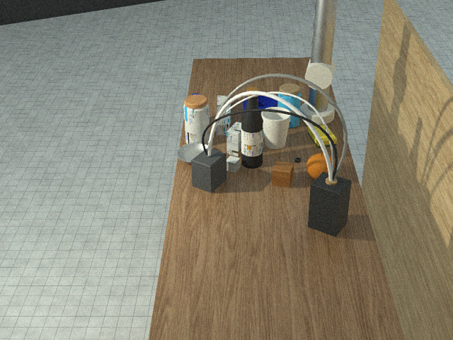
<question>In this picture, how far from the camera is the cube at (282, 174)? Reply in plain English.</question>
<answer>1.63 meters.</answer>
<question>Find the real distance, not the image one, between the point at (58, 142) and the cup at (275, 127). Reply in plain English.</question>
<answer>Just about 1.76 meters.</answer>
<question>Need the farther of the point at (58, 142) and the bottle at (252, 134) from the camera. Reply in plain English.</question>
<answer>Farther: the point at (58, 142)</answer>
<question>How much distance separates the camera from the cup at (275, 127)? Reply in plain English.</question>
<answer>It's roughly 1.76 meters from the lens.</answer>
